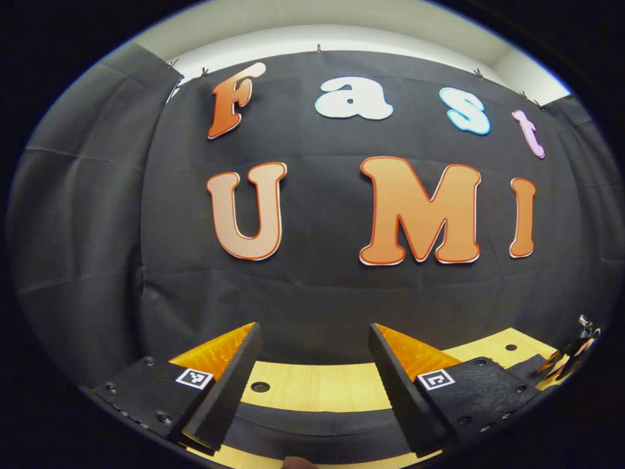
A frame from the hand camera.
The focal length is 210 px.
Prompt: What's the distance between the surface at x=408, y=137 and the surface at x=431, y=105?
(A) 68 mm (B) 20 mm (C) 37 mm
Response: A

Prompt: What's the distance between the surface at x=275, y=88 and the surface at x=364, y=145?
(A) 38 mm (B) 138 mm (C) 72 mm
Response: B

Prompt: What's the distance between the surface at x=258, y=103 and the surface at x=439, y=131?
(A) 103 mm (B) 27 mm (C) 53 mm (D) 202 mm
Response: D

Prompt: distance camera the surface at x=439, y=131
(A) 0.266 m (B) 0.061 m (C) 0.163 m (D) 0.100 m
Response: C

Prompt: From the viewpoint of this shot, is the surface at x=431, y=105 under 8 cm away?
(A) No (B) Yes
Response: A

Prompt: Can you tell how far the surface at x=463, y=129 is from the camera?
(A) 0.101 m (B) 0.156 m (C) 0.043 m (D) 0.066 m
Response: B

